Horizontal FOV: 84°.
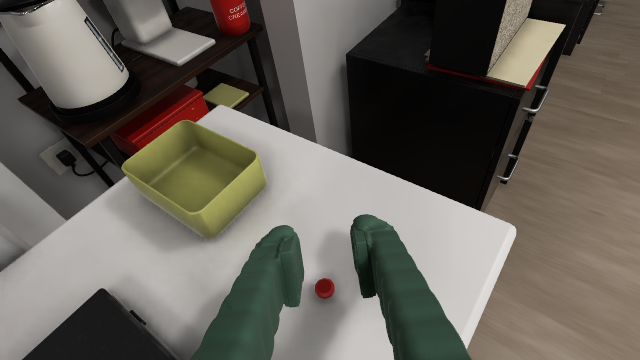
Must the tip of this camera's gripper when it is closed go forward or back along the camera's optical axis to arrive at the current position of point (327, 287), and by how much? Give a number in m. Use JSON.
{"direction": "forward", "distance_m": 0.031}

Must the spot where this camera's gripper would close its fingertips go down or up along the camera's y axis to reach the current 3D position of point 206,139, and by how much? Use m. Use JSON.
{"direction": "up", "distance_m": 0.088}

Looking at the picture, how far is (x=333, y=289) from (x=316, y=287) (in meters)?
0.013

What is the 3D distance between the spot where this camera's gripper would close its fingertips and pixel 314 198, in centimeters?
10.1

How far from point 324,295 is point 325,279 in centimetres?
1.2

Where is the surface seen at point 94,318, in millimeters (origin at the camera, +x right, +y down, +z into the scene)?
(-157, 96, 248)

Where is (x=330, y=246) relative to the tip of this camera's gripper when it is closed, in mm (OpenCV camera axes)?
(4, 7, 61)

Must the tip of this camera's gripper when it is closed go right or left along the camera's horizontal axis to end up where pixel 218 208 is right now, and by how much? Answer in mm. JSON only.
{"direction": "left", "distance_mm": 88}

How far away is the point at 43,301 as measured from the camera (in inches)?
11.32

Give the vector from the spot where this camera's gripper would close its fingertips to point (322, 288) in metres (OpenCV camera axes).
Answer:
(-0.003, 0.032, 0.031)

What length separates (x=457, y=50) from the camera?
2.677ft

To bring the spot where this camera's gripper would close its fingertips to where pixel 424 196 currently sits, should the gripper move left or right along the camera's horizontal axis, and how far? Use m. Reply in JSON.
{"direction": "right", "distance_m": 0.087}

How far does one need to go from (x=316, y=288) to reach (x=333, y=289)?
0.041 feet

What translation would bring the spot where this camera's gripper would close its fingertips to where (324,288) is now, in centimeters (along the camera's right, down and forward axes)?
(-0.1, 3.2, 3.1)

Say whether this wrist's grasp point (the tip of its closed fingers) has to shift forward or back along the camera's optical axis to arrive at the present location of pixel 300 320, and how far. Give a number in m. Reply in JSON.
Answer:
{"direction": "forward", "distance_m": 0.024}

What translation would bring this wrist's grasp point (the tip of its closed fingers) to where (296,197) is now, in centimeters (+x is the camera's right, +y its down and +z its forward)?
(-2.6, -3.1, 9.9)

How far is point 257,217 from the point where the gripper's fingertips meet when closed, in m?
0.109

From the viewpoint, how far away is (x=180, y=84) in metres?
0.792

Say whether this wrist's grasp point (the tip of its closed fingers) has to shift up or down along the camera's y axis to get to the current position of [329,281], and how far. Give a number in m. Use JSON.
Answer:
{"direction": "down", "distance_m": 0.028}

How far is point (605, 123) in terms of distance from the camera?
5.294ft
